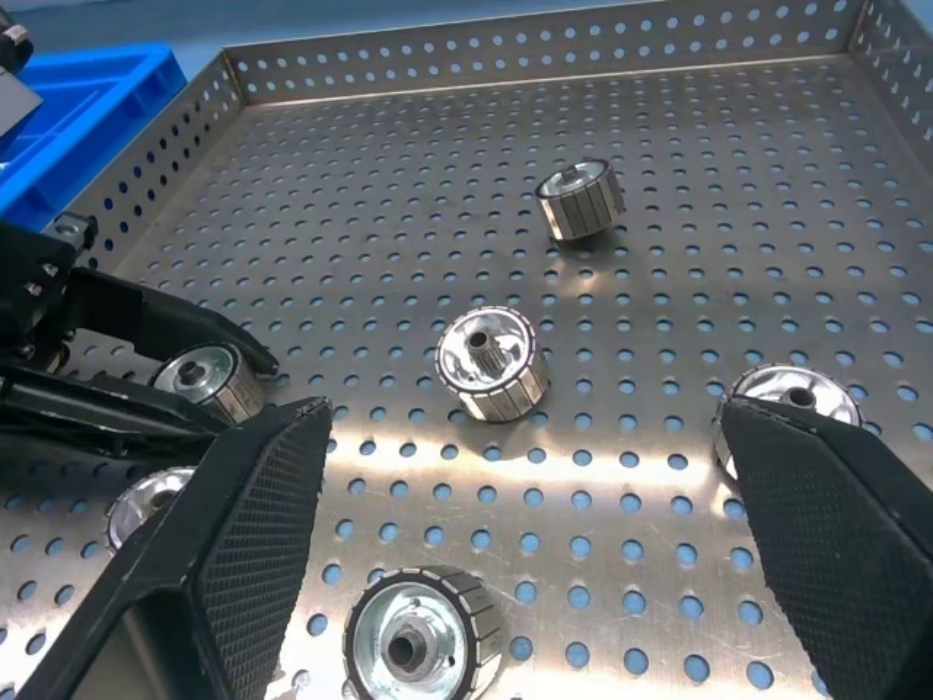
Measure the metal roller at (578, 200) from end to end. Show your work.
Actual span ≈ 3.5 cm
Opposite edges: (545, 211), (618, 187)
Span in pixels = √((618 − 545)² + (211 − 187)²) = 77 px
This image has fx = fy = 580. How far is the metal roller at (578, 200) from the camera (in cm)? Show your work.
Distance = focal length × actual span ÷ span in pixels = 580 × 3.5 ÷ 77 = 26.4 cm
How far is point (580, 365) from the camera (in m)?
0.233
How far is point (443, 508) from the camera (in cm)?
20.1
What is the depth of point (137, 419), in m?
0.190
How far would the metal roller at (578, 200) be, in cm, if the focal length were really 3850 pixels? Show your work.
Distance = focal length × actual span ÷ span in pixels = 3850 × 3.5 ÷ 77 = 175.0 cm
